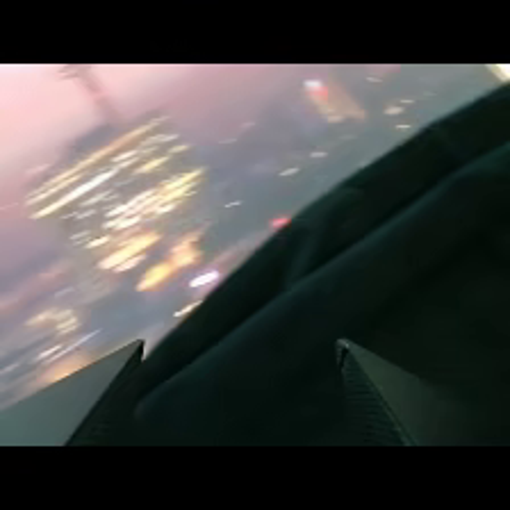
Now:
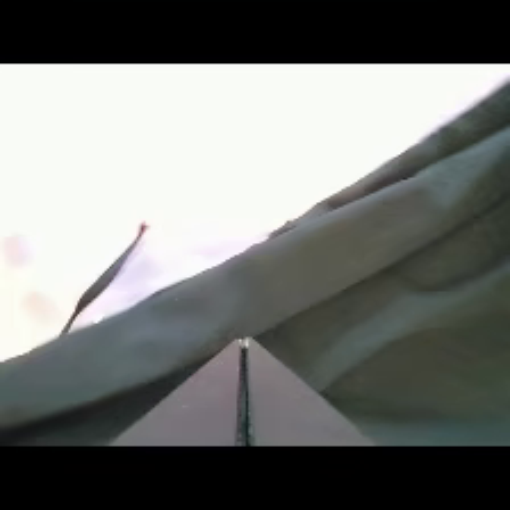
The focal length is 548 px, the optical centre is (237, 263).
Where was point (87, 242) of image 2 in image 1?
out of view
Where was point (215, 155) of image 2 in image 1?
out of view
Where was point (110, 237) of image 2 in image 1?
out of view
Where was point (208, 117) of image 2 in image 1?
out of view
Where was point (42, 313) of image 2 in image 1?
out of view
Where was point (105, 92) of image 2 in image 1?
out of view
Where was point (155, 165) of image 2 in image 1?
out of view
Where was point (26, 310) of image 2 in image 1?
out of view
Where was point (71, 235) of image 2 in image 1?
out of view
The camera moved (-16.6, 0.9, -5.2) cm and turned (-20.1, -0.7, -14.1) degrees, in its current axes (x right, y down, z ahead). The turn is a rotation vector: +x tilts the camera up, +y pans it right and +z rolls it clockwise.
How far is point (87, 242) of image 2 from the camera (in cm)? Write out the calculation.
Match in image 1: out of view, so can't triangulate
Depth by eye ~ 38.6 cm
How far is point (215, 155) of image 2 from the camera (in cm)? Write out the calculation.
Match in image 1: out of view, so can't triangulate
Depth by eye ~ 37.9 cm
